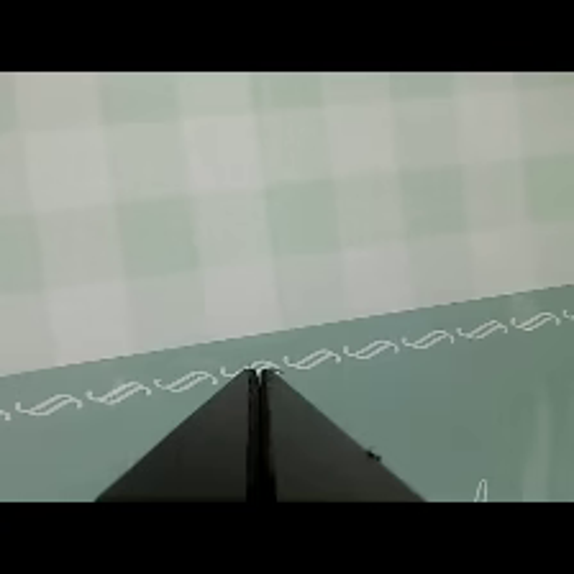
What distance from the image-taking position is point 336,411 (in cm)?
34.7

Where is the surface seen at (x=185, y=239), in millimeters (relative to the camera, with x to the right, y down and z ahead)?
(-43, -30, 325)

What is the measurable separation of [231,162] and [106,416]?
149mm

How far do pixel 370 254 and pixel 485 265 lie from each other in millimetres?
73

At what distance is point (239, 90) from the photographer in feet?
1.074

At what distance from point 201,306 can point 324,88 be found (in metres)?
0.137

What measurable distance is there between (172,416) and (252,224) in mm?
111

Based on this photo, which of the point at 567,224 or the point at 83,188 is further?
the point at 567,224

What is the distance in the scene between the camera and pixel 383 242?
0.350 metres

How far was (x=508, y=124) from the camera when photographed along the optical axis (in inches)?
14.34

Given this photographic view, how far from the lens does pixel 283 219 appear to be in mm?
336

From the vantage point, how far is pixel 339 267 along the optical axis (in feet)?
1.130

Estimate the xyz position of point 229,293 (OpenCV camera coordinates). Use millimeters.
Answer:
(-21, -2, 331)

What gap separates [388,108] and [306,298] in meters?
0.117

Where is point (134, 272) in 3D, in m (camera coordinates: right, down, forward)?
(-0.069, -0.013, 0.320)

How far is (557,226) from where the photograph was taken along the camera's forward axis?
0.374 metres

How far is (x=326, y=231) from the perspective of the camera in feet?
1.122

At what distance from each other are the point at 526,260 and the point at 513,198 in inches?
1.49

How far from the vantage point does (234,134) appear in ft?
1.076
